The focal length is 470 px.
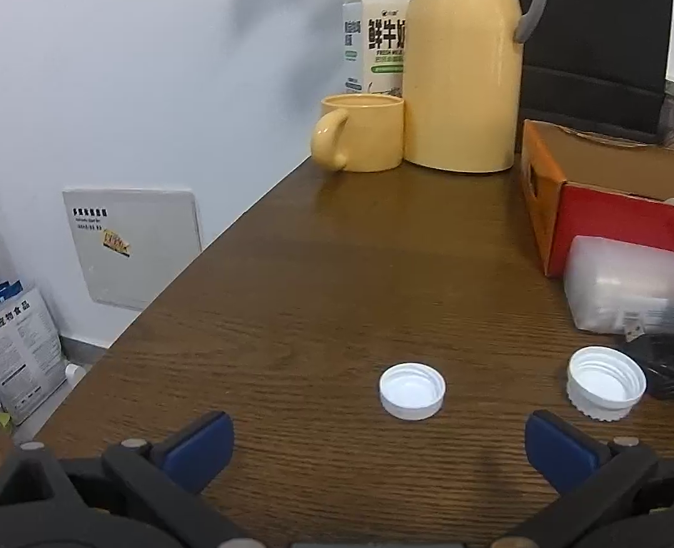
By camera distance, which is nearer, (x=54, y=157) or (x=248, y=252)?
(x=248, y=252)

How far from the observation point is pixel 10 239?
1.202 m

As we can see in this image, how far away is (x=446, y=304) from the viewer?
0.927 ft

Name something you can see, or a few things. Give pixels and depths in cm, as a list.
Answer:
- small white cap [412,390]: 20.3 cm
- brown table [289,289]: 30.2 cm
- yellow thermos [467,51]: 43.9 cm
- larger ribbed white cap [606,384]: 19.2 cm

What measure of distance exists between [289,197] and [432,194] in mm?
139

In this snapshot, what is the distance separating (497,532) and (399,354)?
0.113 meters

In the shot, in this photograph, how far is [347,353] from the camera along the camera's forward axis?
245 mm

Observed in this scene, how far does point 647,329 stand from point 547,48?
470 mm

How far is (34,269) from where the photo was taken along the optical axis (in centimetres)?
122.9

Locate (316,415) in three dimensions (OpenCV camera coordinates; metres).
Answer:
(-0.010, 0.064, 0.206)

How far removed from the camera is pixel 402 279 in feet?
1.014

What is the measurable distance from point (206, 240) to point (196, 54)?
394 mm

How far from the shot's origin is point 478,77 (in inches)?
17.70

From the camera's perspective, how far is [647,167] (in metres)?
0.431

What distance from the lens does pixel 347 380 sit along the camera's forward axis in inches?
8.91

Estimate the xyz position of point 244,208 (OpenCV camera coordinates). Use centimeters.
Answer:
(-18.7, -13.1, 92.1)

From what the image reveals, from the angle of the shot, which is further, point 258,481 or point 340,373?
point 340,373

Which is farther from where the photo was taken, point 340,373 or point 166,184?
point 166,184
